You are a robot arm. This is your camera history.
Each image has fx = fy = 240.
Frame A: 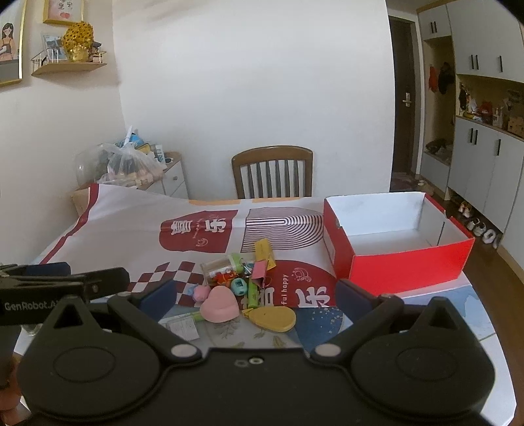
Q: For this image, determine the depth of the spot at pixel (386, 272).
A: ~362 millimeters
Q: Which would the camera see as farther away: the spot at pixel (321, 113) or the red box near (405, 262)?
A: the spot at pixel (321, 113)
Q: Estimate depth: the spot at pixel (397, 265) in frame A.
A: ~353 millimeters
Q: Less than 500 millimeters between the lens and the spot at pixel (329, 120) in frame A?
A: no
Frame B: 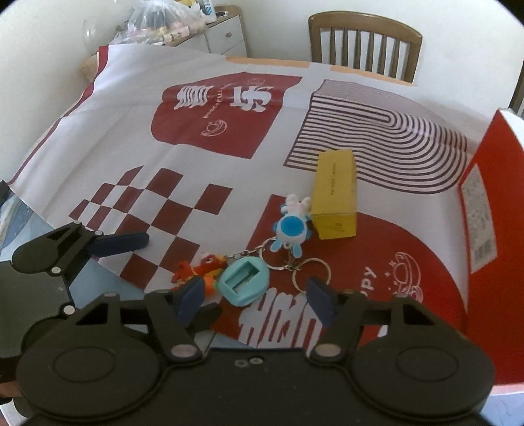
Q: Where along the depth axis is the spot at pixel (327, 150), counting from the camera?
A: ~247 millimeters
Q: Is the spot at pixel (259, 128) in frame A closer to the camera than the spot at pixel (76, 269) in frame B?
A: no
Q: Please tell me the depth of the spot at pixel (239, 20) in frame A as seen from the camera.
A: ~981 millimeters
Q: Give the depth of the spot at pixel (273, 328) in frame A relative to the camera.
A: ~363 millimeters
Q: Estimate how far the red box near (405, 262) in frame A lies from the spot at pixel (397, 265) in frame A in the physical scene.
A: ~17 millimeters
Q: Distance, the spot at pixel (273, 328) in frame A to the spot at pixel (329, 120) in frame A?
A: ~1211 millimeters
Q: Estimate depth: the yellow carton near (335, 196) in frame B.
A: ~175 millimeters
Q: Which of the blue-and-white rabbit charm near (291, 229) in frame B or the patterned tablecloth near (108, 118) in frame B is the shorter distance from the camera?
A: the blue-and-white rabbit charm
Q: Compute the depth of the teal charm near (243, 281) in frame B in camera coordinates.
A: ~173 millimeters
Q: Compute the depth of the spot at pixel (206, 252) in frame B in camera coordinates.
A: ~206 millimeters
